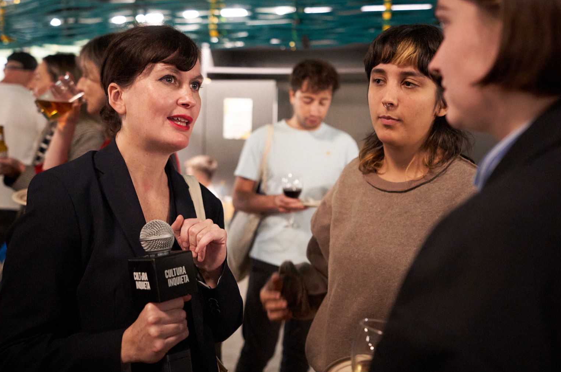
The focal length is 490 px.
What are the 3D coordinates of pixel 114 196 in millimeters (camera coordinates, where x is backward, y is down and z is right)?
(-1369, 30, -465)

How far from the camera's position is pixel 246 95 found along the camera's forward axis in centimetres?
484

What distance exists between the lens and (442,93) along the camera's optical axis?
149cm

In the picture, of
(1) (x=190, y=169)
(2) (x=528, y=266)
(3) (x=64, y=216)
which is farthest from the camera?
(1) (x=190, y=169)

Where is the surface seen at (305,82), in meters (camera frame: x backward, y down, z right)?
(-3.03, -0.64, 0.15)

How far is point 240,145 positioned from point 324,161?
2.08m

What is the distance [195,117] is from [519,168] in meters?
1.04

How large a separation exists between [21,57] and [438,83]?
3511 millimetres

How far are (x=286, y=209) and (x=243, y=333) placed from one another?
781mm

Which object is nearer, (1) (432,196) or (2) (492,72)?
(2) (492,72)

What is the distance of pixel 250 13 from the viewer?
13.8 feet

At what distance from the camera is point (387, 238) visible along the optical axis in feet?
4.81

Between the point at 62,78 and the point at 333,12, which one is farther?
the point at 333,12

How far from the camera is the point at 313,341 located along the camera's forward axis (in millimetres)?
1673

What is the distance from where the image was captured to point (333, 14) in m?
3.94

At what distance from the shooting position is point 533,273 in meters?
0.62

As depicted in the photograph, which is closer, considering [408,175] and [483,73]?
[483,73]

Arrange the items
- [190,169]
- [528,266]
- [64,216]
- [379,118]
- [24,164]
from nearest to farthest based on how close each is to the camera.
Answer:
[528,266]
[64,216]
[379,118]
[24,164]
[190,169]

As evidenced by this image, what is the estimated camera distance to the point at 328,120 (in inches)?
178

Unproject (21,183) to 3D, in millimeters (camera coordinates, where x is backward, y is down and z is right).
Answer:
(-3160, -13, -1670)

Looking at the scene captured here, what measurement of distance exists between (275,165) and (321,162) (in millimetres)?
285

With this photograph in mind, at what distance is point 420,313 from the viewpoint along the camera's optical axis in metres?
0.66

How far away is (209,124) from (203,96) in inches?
11.4
